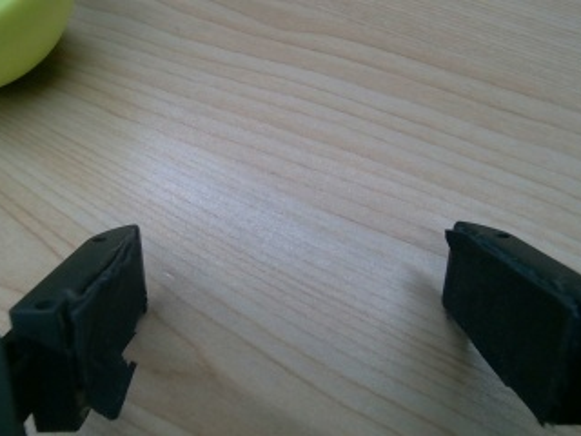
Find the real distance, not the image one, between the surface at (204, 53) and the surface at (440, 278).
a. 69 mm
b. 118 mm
b. 118 mm
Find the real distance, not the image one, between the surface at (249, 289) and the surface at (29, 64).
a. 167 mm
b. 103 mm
b. 103 mm
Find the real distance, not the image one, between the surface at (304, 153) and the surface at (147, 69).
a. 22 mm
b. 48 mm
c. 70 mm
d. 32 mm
c. 70 mm
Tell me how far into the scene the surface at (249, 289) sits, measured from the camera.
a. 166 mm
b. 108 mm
b. 108 mm
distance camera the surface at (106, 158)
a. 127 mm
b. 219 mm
a. 127 mm
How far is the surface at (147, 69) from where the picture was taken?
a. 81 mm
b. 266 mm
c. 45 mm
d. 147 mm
d. 147 mm
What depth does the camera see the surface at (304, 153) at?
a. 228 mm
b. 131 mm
b. 131 mm
